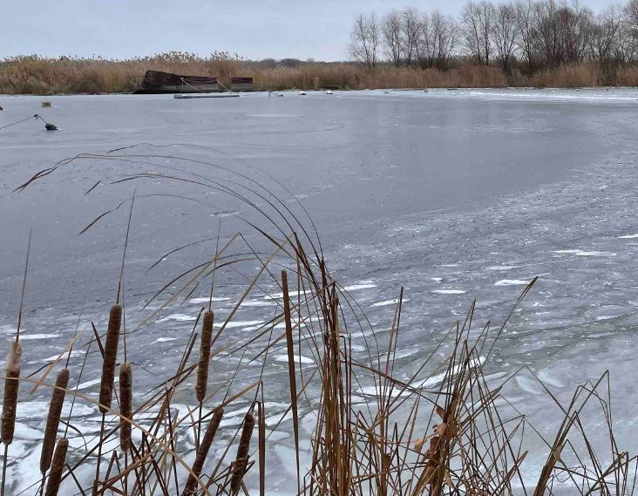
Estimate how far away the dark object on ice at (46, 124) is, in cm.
1038.7
